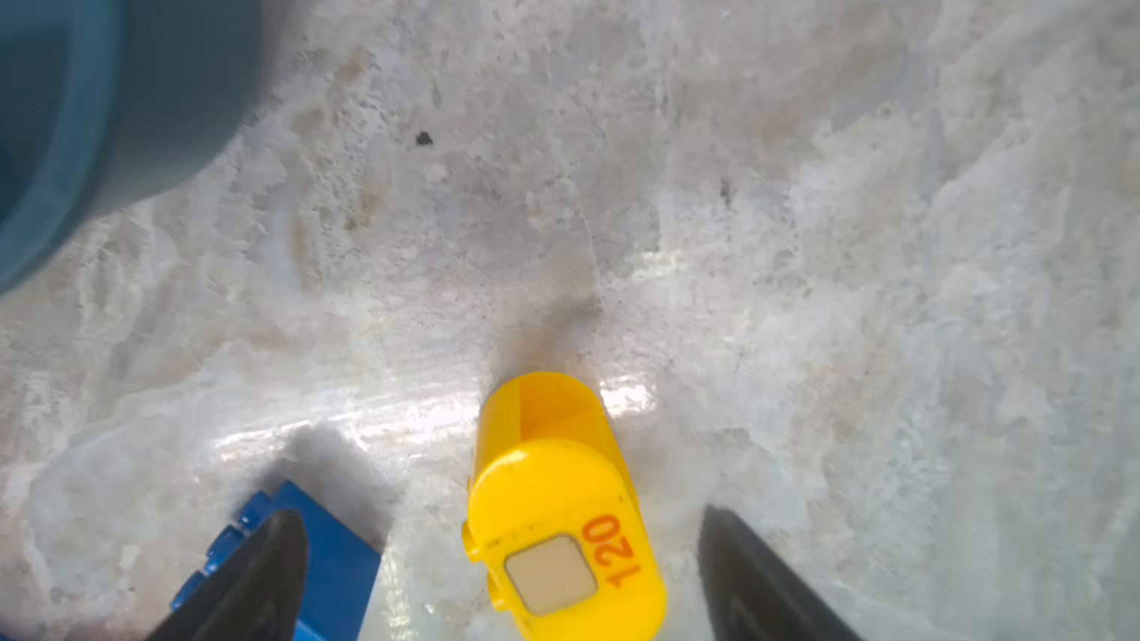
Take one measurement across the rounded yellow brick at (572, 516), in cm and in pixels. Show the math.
Real span ≈ 4.4 cm
Endpoints: (466, 552), (635, 496)
Span in the image = √((635 − 466)² + (552 − 496)²) = 178 px
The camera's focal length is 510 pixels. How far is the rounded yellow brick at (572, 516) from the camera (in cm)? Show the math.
Depth = focal length × real span / span in the image = 510 × 4.4 / 178 = 12.6 cm
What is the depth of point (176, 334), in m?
0.144
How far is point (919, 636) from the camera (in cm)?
16.1
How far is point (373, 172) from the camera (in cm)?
13.1
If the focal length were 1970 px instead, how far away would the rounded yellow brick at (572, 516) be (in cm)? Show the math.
Depth = focal length × real span / span in the image = 1970 × 4.4 / 178 = 48.7 cm
